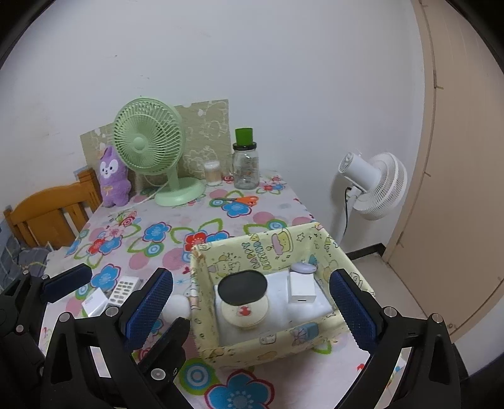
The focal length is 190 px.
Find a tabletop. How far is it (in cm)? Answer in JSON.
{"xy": [176, 233], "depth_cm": 43.9}
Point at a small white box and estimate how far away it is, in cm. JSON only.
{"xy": [94, 302], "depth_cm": 23.7}
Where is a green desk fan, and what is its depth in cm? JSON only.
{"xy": [150, 148], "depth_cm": 40.6}
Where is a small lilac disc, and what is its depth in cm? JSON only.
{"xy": [303, 267], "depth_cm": 28.2}
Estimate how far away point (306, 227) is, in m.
0.286
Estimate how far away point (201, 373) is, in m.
0.187
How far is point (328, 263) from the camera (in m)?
0.256
